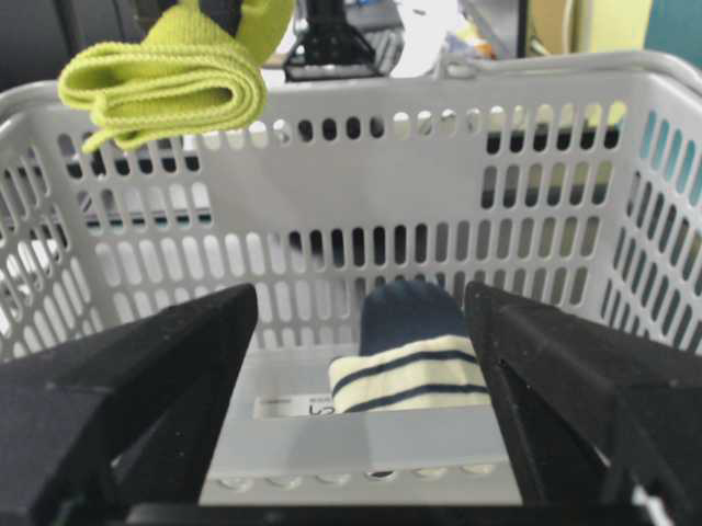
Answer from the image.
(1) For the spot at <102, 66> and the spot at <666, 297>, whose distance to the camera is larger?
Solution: I'd go with the spot at <666, 297>.
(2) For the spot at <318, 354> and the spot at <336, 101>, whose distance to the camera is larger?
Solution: I'd go with the spot at <318, 354>.
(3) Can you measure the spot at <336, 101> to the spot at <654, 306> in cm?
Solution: That's roughly 21.3 centimetres.
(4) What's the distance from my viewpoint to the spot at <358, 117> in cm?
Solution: 39.8 centimetres, roughly.
